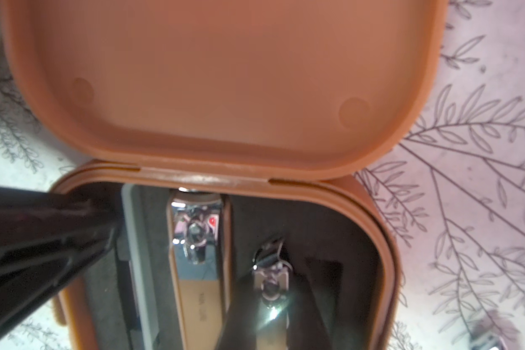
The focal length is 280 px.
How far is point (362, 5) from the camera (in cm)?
7.3
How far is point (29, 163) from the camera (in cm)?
10.5
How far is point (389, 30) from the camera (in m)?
0.073
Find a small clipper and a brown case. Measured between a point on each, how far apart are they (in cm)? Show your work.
Small clipper: pixel (198, 210), depth: about 8.3 cm
Brown case: pixel (224, 27), depth: about 7.7 cm
Gap across the image: about 4.9 cm
Depth gap = 8.3 - 7.7 = 0.6 cm
Straight-line distance = sqrt(gap across the image^2 + depth gap^2) = sqrt(4.9^2 + 0.6^2) = 4.9 cm
